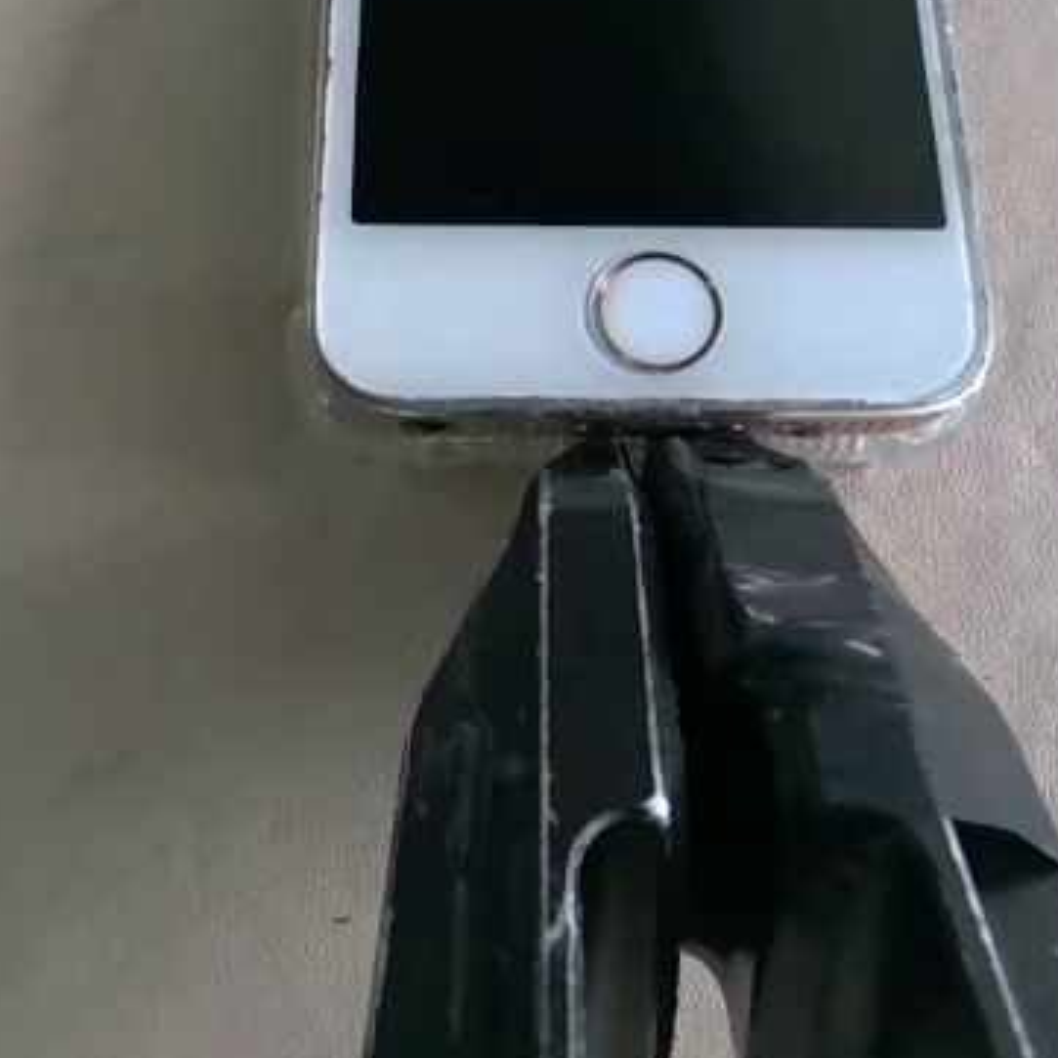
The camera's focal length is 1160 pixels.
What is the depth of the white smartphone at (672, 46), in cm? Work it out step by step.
True span ≈ 5.7 cm
Opposite edges: (326, 46), (948, 46)
Apparent span = 948 - 326 = 622 px
Depth = focal length · true span / apparent span = 1160 · 5.7 / 622 = 10.6 cm
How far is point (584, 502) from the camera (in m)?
0.079
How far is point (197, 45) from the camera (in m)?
0.116
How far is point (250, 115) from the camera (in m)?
0.114
